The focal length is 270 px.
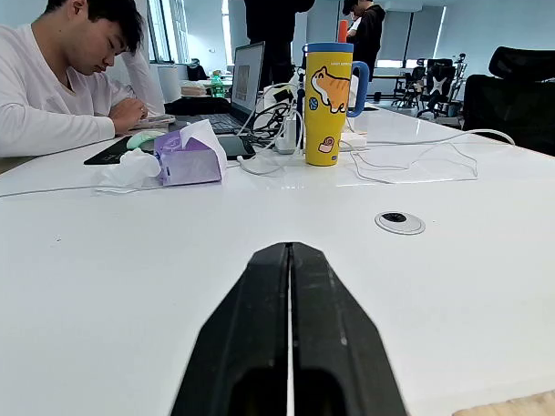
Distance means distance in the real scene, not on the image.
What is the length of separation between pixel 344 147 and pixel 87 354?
2.069ft

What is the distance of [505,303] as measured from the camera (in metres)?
0.22

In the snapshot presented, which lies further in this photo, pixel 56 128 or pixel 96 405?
pixel 56 128

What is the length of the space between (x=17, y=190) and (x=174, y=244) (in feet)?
1.13

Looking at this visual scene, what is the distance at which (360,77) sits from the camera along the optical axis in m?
0.57

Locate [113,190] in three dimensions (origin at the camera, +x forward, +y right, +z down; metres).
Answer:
(0.451, -0.259, -0.026)

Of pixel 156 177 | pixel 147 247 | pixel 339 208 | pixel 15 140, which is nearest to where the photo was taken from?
pixel 147 247

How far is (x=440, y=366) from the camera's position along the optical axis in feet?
0.55

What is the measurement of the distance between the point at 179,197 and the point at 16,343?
0.877 ft

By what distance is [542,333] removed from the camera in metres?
0.19

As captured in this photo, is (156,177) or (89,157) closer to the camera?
(156,177)

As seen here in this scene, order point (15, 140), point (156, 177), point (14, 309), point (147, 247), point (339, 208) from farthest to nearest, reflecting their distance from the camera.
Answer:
point (15, 140)
point (156, 177)
point (339, 208)
point (147, 247)
point (14, 309)

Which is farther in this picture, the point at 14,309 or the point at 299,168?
the point at 299,168

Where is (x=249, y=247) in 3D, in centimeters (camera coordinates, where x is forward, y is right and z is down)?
(30.0, -3.1, 4.3)

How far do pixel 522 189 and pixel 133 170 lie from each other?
637 millimetres

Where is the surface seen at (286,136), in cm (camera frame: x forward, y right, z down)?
(65.8, 2.2, -16.4)

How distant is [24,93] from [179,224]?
598mm

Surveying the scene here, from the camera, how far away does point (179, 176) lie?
0.47 m

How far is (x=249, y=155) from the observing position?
0.63m

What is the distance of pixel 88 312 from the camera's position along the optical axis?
0.708ft

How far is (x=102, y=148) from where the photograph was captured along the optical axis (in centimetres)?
70.1

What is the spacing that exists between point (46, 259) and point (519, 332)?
0.42 metres

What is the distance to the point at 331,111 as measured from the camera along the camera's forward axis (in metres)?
0.54
